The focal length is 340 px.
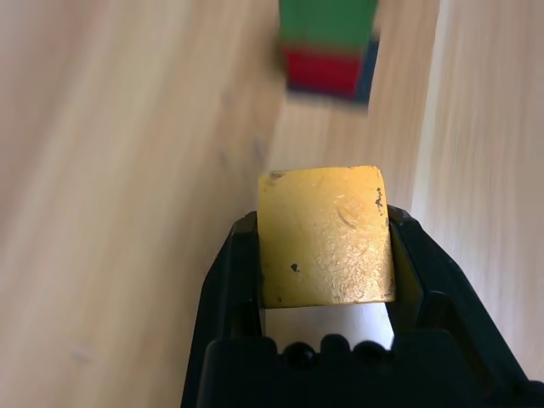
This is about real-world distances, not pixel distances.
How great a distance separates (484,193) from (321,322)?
0.367ft

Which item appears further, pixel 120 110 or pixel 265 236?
pixel 120 110

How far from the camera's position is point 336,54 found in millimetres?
177

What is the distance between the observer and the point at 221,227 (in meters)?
0.185

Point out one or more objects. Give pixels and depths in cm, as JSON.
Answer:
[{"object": "yellow block", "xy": [324, 235], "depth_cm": 10.5}]

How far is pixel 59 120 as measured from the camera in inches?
8.16

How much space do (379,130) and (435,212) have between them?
5.5cm

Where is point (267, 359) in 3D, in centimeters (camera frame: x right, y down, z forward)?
(-0.1, 2.8, 6.0)

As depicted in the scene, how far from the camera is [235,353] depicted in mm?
62

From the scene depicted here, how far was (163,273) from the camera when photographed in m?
0.182

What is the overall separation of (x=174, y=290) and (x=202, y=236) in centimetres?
3.2

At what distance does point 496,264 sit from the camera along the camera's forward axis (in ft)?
0.556

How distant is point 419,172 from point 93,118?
0.197 meters

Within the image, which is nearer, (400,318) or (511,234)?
(400,318)

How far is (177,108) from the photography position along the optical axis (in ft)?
0.675

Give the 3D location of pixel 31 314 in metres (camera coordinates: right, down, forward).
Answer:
(-0.130, 0.059, 0.179)

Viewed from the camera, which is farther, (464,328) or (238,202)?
(238,202)

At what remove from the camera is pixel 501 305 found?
0.538 ft
